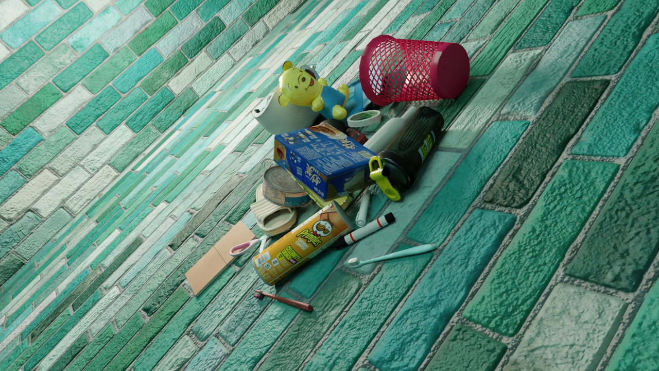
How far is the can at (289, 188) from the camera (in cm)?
118.5
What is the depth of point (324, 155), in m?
1.026
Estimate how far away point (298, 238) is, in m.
0.962
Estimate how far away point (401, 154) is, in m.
0.956
